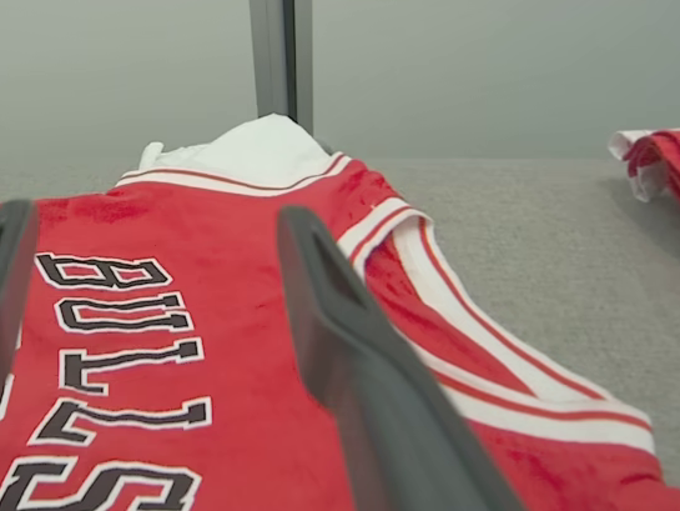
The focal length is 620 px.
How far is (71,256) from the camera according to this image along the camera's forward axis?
0.972 ft

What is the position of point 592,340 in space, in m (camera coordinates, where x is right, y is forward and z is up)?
(0.098, 0.288, -0.033)

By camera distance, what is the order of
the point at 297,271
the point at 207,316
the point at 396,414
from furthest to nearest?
the point at 207,316 → the point at 297,271 → the point at 396,414

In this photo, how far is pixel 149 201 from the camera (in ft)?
1.12

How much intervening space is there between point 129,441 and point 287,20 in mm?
582

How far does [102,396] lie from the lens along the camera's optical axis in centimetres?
23.1

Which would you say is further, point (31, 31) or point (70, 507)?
point (31, 31)

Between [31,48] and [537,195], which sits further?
[31,48]

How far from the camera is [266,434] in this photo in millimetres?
224

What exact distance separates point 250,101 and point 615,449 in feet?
1.88

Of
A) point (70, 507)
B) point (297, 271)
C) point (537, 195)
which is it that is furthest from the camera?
point (537, 195)

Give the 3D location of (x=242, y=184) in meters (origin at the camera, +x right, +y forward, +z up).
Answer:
(-0.057, 0.362, 0.042)

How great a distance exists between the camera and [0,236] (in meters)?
0.08

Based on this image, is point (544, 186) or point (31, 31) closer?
point (544, 186)

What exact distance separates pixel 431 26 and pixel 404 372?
64.9cm

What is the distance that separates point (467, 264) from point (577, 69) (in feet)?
1.49

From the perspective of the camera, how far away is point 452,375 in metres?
0.27

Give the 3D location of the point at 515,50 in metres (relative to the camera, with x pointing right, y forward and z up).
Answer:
(0.178, 0.686, 0.214)

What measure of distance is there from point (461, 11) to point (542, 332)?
0.47 meters

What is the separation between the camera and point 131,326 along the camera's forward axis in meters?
0.26

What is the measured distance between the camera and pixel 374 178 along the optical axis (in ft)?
1.21

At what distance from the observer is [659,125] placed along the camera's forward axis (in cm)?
73.1

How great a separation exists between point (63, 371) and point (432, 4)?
0.56m
